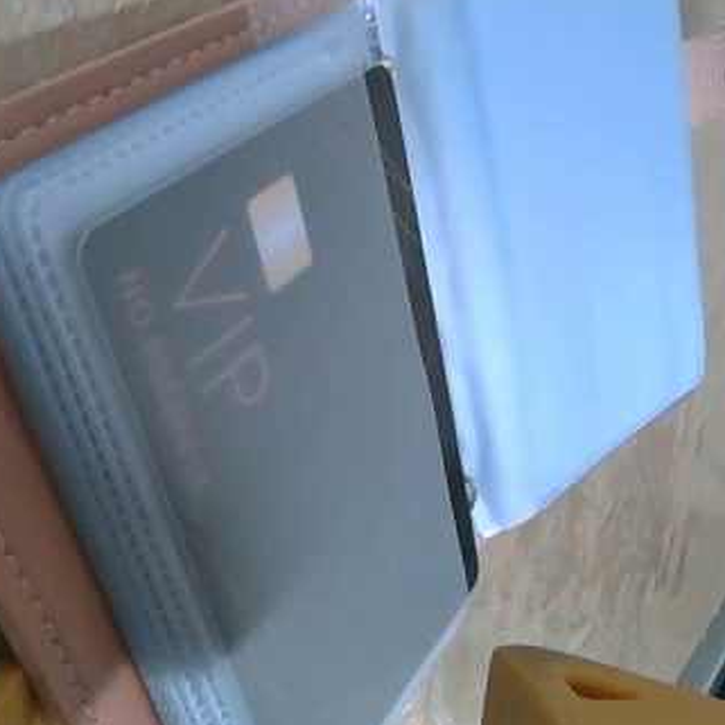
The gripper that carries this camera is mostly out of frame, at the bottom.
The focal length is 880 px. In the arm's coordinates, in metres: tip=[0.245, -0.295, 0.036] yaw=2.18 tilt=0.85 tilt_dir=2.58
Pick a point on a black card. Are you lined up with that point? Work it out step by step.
Black card: at (258, 443)
Spot straight below the gripper: (208, 667)
Gap right in the picture ≈ 0.008 m
Gap up in the picture ≈ 0.024 m
Picture right, in the arm's axes = (cos(yaw), sin(yaw)) = (cos(2.18), sin(2.18)) = (-0.572, 0.820)
Picture up, in the arm's axes = (-sin(yaw), cos(yaw)) = (-0.820, -0.572)
Move = gap right * picture right + gap up * picture up = 0.008 * (-0.572, 0.820) + 0.024 * (-0.820, -0.572) = (-0.024, -0.007) m
New position = tip + move = (0.245, -0.295) + (-0.024, -0.007) = (0.221, -0.302) m
Length of the move = sqrt((-0.024)^2 + (-0.007)^2) = 0.025 m
Lined up (within 0.02 m)? 0.025 >= 0.02, so no
